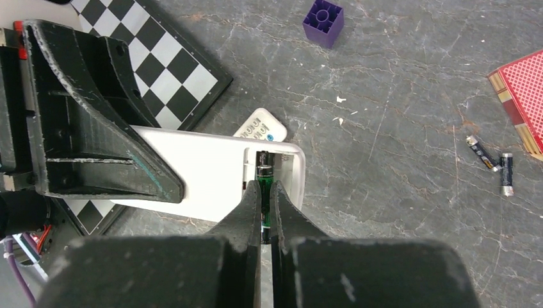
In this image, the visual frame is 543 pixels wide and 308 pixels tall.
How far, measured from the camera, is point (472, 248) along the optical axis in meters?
0.281

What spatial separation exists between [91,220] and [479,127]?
49.7 cm

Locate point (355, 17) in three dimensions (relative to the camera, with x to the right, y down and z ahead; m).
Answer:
(0.100, -0.162, 0.323)

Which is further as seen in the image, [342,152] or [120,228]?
[120,228]

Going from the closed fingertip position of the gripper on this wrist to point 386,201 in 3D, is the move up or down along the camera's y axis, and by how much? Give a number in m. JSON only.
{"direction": "down", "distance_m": 0.035}

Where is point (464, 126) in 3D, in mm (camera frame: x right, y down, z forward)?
(204, -30, 288)

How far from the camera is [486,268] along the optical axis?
27.7 centimetres

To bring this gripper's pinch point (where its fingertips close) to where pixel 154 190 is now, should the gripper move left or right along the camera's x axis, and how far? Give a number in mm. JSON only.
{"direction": "left", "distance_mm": 69}

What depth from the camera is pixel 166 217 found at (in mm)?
380

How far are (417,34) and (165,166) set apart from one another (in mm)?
300

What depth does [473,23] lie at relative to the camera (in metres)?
0.290

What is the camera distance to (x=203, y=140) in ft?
0.535

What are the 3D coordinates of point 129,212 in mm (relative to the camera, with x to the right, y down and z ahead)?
(-203, 82, 396)

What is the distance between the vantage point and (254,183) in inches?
5.39

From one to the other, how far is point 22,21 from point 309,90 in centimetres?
26.0

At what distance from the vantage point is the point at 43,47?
0.145 metres

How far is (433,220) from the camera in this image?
0.292m

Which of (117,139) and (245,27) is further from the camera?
(245,27)

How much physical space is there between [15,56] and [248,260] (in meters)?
0.190

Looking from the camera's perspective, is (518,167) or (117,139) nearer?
(117,139)

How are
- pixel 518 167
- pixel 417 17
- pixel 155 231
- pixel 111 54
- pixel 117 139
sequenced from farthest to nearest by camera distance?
pixel 155 231 > pixel 417 17 > pixel 518 167 > pixel 111 54 > pixel 117 139

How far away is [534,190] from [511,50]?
142 mm

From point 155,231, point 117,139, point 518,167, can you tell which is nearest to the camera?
point 117,139

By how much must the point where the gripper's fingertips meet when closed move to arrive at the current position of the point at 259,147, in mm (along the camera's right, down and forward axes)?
(-4, -21, 8)

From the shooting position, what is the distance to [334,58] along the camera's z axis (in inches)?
12.90

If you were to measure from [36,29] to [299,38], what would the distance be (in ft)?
0.868

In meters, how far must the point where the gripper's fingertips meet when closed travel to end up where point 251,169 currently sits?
0.017
